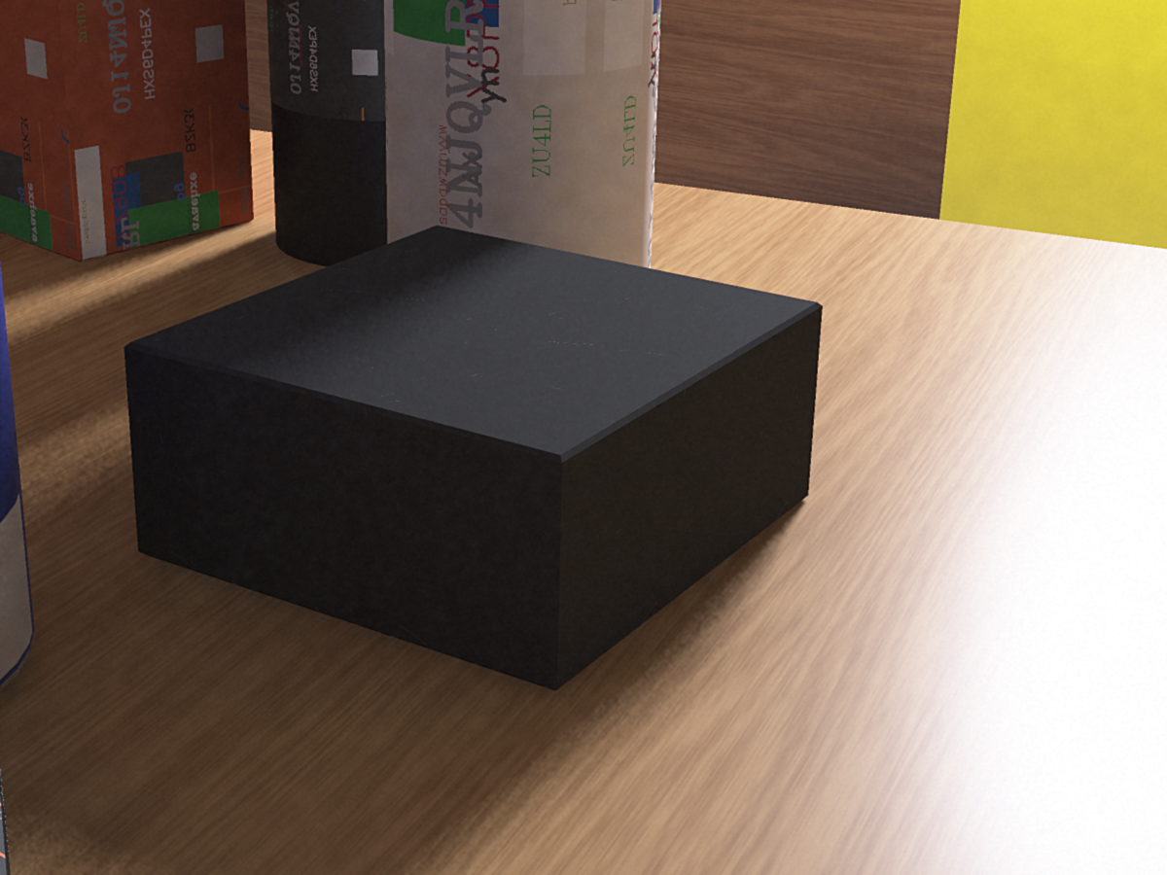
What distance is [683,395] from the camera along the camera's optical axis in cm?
31.9

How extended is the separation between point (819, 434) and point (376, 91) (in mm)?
156

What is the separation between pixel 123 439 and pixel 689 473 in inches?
5.18

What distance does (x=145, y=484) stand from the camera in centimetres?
33.9

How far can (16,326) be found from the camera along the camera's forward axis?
459 mm

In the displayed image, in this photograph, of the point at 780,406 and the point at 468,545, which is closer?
the point at 468,545

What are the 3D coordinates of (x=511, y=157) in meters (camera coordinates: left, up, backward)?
(0.016, 0.062, -0.423)

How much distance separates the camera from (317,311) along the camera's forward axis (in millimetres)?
348

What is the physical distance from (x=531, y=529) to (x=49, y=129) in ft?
0.85

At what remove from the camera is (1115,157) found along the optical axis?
7.053ft

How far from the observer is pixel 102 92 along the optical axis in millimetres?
497

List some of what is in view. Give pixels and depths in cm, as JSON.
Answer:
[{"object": "box", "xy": [475, 442], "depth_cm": 29.6}]

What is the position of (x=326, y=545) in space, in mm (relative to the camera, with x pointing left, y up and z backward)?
(43, -18, -320)

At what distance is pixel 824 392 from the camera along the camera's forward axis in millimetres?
431

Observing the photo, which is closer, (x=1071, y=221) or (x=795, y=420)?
(x=795, y=420)

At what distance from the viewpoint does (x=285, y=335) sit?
13.22 inches

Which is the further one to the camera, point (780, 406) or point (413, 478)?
point (780, 406)

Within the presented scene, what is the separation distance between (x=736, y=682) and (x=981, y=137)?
6.490ft
